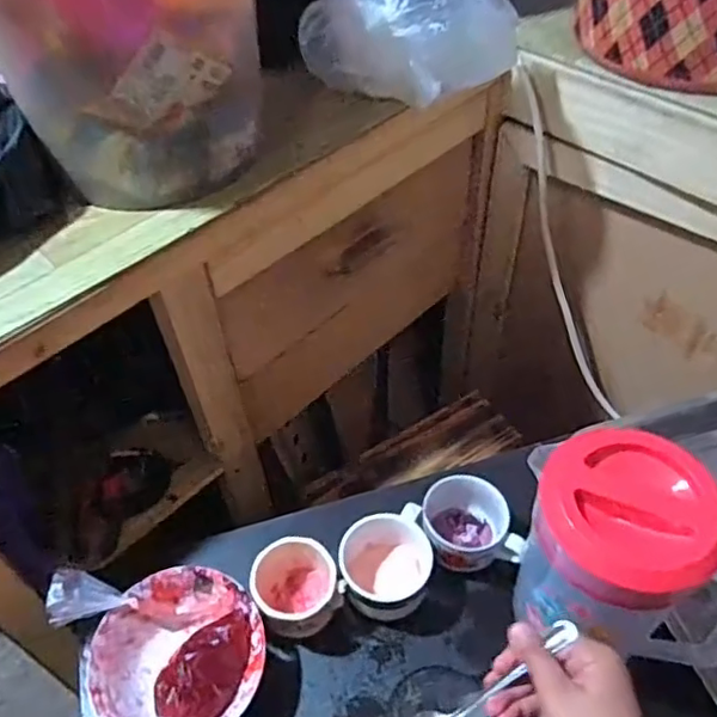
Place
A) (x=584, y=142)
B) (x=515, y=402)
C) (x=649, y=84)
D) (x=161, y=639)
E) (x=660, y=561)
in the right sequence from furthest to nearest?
(x=515, y=402) → (x=584, y=142) → (x=649, y=84) → (x=161, y=639) → (x=660, y=561)

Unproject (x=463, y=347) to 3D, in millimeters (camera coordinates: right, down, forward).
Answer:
(177, -19, 1157)

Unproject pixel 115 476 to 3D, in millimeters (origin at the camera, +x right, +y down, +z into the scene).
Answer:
(-286, 139, 785)

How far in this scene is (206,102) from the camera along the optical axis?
0.570 meters

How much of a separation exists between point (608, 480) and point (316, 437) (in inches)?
23.31

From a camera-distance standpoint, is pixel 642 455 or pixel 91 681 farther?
pixel 91 681

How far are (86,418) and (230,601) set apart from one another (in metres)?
0.284

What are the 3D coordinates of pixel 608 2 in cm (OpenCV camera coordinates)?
(25.8, -36.6, 71.3)

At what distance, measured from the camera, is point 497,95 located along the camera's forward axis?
0.848m

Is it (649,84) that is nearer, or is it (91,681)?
(91,681)

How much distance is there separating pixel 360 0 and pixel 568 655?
1.913ft

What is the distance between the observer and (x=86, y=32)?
50.1 centimetres

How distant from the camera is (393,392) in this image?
1151 millimetres

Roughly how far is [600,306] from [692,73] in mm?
324

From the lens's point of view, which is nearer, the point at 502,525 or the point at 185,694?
the point at 185,694

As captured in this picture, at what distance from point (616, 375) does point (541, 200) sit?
0.934 ft

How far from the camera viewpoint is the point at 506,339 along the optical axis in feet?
3.530

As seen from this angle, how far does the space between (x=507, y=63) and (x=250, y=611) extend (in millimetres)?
621

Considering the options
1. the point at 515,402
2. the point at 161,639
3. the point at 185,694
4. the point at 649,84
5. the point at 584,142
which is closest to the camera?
the point at 185,694

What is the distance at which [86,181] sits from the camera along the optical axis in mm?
613

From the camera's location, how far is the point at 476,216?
0.969m

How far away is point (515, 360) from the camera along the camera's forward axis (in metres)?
1.078

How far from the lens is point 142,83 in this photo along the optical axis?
536 millimetres
